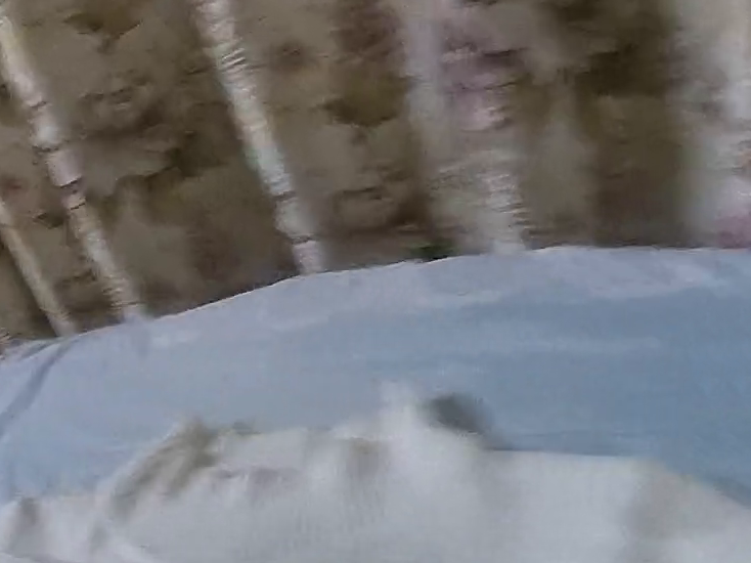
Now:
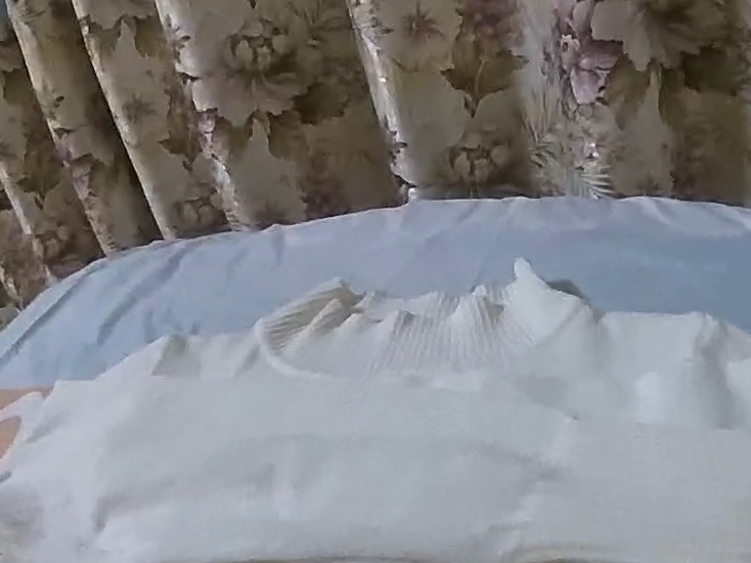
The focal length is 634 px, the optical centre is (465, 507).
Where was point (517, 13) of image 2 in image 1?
[401, 29]
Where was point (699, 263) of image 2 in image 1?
[628, 346]
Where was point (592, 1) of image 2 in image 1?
[483, 6]
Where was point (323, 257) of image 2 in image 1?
[189, 362]
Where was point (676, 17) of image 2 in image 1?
[585, 13]
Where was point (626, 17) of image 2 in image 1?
[524, 21]
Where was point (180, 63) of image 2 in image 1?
[35, 135]
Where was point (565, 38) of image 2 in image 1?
[454, 54]
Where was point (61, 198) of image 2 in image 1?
out of view
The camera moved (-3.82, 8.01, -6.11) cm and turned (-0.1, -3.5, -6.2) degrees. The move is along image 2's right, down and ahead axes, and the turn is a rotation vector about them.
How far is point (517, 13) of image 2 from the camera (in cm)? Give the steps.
Same point in image 1: (401, 29)
Lens distortion: too large to triangulate
Depth ≈ 51.7 cm
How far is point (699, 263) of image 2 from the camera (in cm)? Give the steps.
Same point in image 1: (628, 346)
Lens distortion: too large to triangulate
Depth ≈ 34.5 cm
